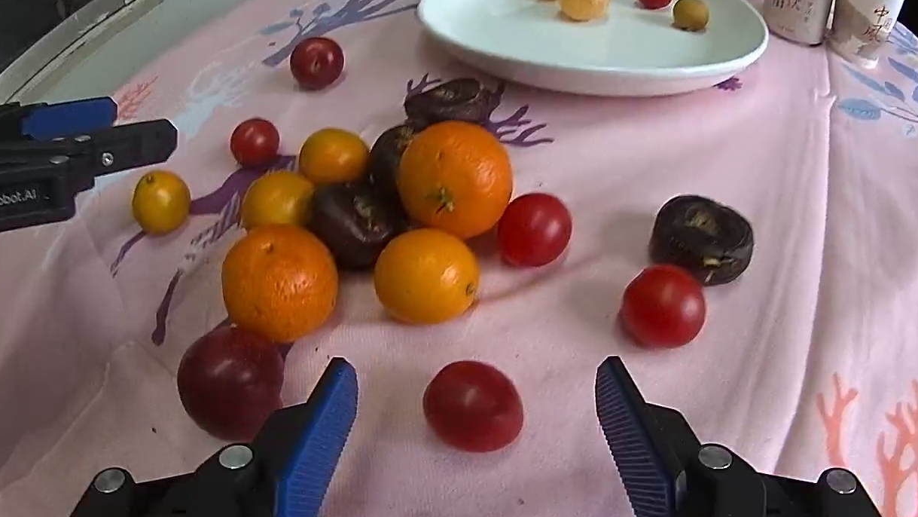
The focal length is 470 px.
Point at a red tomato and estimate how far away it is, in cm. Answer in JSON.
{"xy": [535, 225], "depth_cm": 17.3}
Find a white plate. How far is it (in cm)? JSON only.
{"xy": [485, 14], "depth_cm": 34.2}
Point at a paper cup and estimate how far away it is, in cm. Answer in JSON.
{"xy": [853, 41], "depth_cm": 27.1}
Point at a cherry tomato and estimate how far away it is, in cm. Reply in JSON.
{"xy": [473, 405], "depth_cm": 12.7}
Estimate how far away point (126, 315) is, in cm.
19.0
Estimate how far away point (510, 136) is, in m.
0.240
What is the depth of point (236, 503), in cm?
6.1
